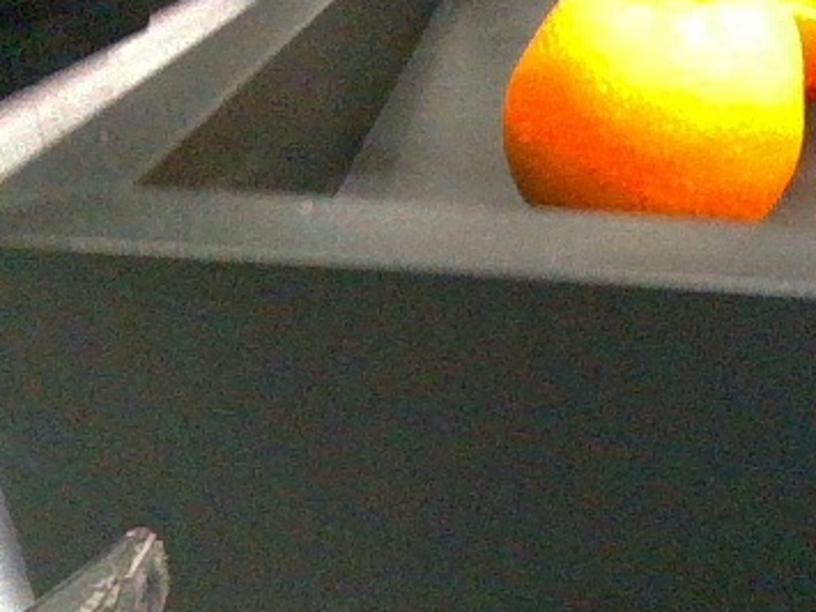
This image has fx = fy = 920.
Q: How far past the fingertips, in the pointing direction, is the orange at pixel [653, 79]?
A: 16.7 centimeters
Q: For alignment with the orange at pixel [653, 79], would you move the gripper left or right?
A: right
